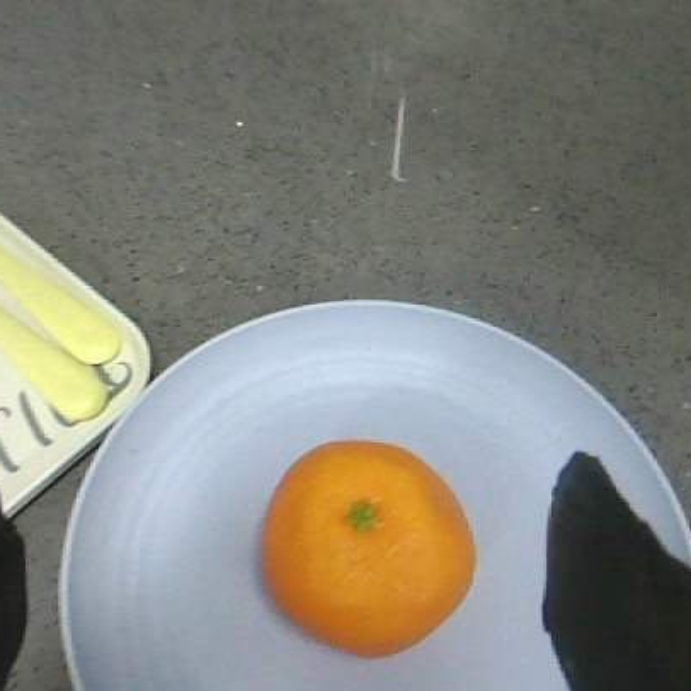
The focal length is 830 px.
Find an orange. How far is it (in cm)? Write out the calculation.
Position in the image: (368, 553)
Endpoints: (284, 476), (447, 619)
Size in the image = √((447 - 284)² + (619 - 476)²) = 217 px
Physical size ≈ 7.1 cm
Depth = focal length × physical size / size in the image = 830 × 7.1 / 217 = 27.2 cm
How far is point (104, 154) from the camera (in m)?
0.442
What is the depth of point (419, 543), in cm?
26.8
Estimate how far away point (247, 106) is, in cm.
46.3
